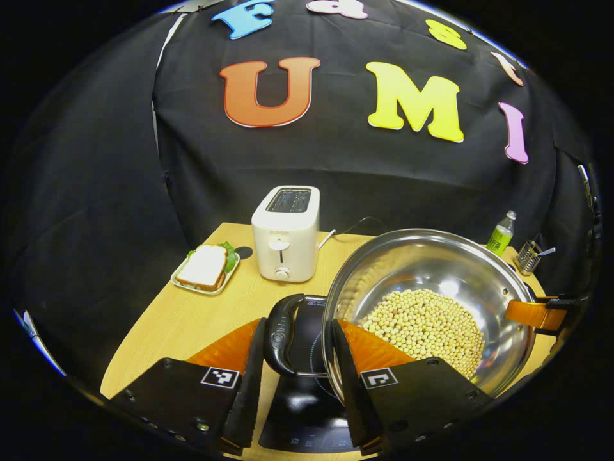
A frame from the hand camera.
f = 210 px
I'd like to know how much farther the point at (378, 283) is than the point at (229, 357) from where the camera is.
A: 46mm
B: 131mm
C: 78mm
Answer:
B
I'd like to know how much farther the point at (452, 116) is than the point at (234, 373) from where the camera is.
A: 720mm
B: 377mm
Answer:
B
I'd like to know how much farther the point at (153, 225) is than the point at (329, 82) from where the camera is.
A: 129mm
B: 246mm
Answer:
A
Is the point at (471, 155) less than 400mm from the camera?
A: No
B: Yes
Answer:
A
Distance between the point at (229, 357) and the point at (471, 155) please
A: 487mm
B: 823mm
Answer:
B
